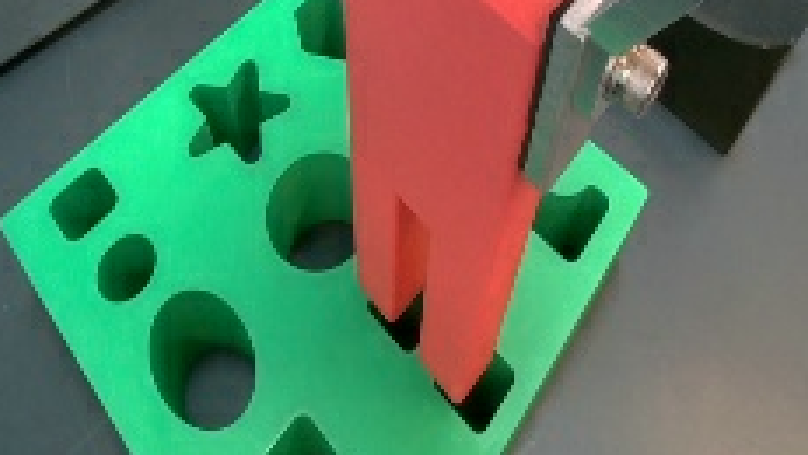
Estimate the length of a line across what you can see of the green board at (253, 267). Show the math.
Physical size ≈ 23.3 cm
Edge pixels: (85, 151), (505, 442)
Size in the image = √((505 - 85)² + (442 - 151)²) = 511 px
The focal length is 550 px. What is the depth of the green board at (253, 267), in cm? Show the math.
Depth = focal length · physical size / size in the image = 550 · 23.3 / 511 = 25.1 cm
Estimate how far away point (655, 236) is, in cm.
32.4
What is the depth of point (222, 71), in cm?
30.9
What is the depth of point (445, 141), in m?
0.147
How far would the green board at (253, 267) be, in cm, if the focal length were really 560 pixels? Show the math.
Depth = focal length · physical size / size in the image = 560 · 23.3 / 511 = 25.5 cm
